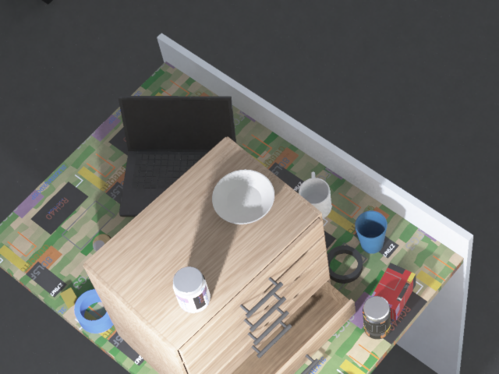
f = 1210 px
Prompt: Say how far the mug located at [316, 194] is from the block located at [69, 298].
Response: About 2.4 ft.

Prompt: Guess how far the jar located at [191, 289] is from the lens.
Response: About 8.8 ft.

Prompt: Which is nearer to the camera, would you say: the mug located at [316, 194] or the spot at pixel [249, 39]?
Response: The mug located at [316, 194].

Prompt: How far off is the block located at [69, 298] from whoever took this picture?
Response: About 10.6 ft.

